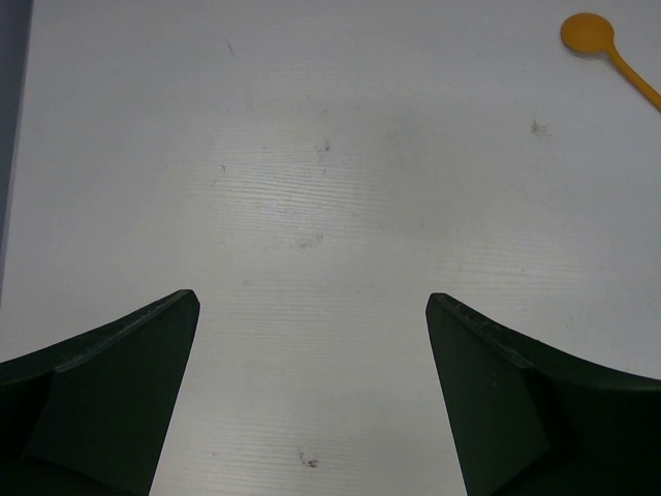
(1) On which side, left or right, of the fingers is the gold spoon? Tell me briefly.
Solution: My answer: right.
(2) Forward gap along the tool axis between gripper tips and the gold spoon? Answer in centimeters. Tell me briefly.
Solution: Roughly 30.6 cm.
